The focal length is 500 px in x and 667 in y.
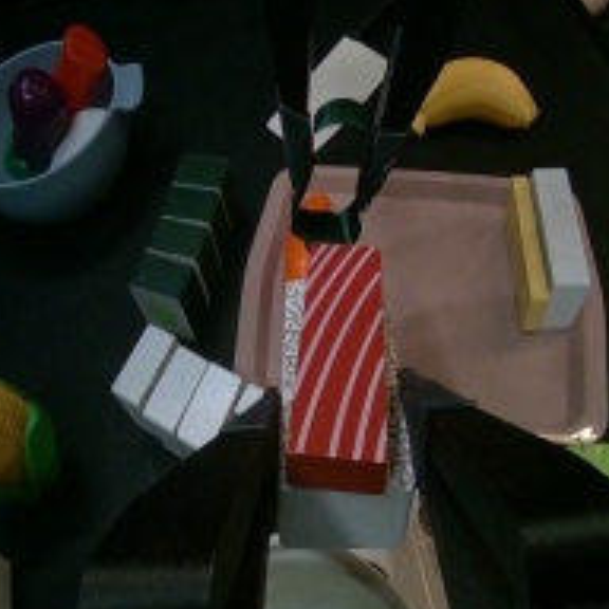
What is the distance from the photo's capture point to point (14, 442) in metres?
0.27

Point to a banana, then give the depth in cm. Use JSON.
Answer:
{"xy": [471, 90], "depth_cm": 38.9}

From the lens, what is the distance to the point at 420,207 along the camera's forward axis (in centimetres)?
37.6

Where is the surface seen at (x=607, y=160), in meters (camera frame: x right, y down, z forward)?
(0.238, -0.085, 0.379)

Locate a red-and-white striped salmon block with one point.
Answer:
[344,360]

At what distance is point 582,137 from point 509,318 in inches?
6.14

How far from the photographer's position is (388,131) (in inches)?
5.90

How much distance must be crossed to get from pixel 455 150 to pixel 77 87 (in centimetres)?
30.2

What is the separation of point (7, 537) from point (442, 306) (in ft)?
0.97

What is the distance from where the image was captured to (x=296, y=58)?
138mm

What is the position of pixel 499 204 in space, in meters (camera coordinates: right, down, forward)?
(0.146, -0.056, 0.366)

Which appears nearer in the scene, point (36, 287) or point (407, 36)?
point (407, 36)

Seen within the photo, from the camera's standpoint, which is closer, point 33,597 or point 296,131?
point 296,131

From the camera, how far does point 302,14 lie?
13.1 cm

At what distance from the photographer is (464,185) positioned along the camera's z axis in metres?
0.37

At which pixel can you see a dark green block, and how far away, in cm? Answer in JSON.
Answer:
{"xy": [188, 242], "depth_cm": 33.1}

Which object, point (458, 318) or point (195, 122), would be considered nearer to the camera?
point (458, 318)

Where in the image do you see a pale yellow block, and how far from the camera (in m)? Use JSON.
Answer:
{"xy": [531, 261], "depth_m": 0.307}

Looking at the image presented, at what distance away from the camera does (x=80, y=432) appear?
33.2 cm

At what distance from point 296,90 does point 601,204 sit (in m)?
0.31

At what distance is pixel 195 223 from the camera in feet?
1.11
